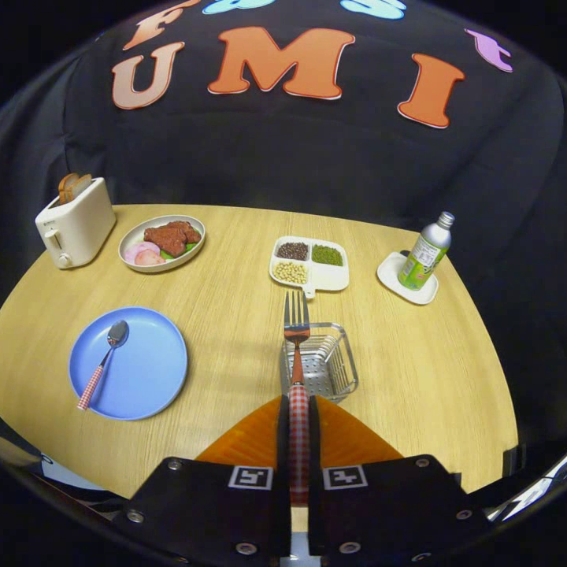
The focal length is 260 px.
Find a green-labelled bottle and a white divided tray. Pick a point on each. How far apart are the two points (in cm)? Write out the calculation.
Green-labelled bottle: at (431, 246), depth ≈ 42.3 cm
White divided tray: at (326, 276), depth ≈ 49.1 cm
Offset across the image ≈ 19.9 cm
Depth offset = 49.1 - 42.3 = 6.8 cm
Total distance = sqrt(offset across the image^2 + depth offset^2) = sqrt(19.9^2 + 6.8^2) = 21.0 cm
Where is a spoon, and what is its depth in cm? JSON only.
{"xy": [120, 329], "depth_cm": 33.9}
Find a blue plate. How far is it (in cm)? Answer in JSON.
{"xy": [140, 384], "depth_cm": 29.6}
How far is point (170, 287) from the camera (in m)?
0.441
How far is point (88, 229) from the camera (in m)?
0.411
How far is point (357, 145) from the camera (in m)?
0.582
